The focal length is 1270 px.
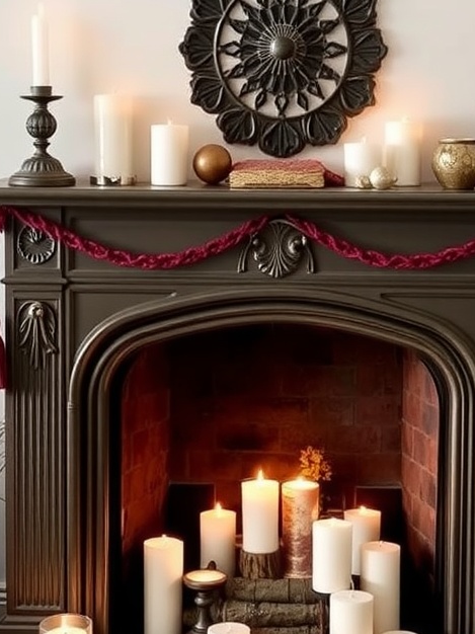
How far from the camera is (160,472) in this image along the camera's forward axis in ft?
11.7

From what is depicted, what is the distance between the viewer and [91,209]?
3058 millimetres

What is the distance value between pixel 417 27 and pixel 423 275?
664mm

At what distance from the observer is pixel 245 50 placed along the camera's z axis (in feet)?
10.7

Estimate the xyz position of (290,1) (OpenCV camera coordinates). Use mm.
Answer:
(134, -800, 3247)

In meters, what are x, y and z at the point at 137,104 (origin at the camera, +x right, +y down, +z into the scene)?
(-0.26, -0.55, 3.30)

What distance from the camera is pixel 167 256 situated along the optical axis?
3052mm

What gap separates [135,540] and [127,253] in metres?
0.83

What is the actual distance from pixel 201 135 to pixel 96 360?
65 centimetres

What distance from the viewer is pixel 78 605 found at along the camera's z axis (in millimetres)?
3139

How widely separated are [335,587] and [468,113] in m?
1.24

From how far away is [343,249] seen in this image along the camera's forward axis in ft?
9.86

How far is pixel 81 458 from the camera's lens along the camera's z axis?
3.13m

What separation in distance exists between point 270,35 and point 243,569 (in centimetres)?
139

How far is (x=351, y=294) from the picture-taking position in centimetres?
304

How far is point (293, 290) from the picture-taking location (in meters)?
3.04

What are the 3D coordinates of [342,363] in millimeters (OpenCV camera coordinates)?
(290, 127, 3489)

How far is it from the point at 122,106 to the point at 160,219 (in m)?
0.32
